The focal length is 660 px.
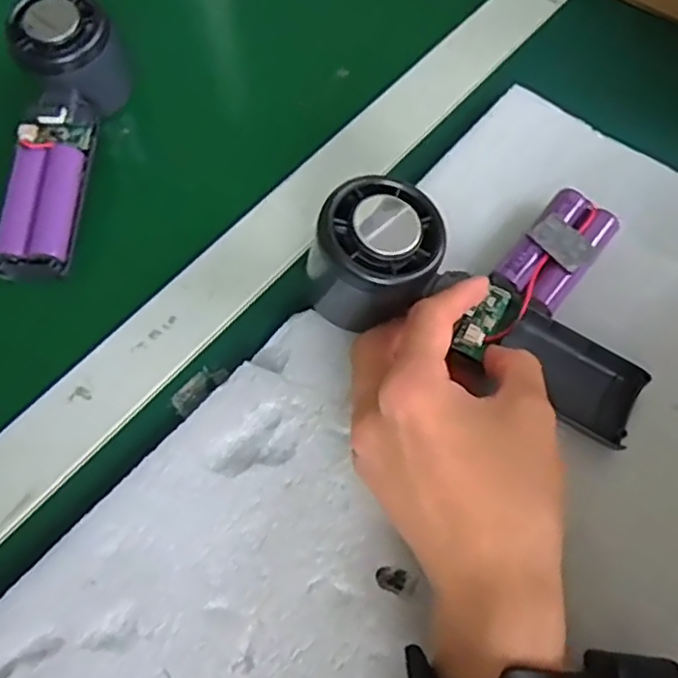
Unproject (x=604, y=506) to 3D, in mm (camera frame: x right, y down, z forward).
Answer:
(114, 72, 284)

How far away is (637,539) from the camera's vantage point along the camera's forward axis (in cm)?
27.8

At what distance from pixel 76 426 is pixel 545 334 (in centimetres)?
22.3

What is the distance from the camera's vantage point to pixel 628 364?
303 millimetres

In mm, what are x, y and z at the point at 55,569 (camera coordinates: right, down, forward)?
(-116, 94, 275)

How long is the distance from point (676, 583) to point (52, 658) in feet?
0.82

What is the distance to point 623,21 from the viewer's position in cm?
43.1

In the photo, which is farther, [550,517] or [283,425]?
[283,425]

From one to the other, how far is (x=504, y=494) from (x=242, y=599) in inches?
4.58

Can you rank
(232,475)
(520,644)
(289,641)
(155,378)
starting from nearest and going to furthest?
(520,644), (289,641), (232,475), (155,378)

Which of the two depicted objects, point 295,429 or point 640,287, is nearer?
point 295,429

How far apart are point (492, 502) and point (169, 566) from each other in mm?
135

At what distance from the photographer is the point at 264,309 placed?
33.7cm

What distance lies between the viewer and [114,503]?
0.29 m

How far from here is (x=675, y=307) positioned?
0.33 metres

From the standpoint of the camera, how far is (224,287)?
0.35 meters

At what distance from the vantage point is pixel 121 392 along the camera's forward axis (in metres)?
0.32

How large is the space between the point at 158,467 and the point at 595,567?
189 millimetres

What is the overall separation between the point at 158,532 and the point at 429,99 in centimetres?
29.5

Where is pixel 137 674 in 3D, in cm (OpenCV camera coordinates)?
(-7.7, 12.8, 25.6)

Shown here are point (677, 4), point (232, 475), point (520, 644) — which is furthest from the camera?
point (677, 4)

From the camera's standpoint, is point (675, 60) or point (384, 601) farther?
point (675, 60)

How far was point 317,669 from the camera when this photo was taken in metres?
0.26
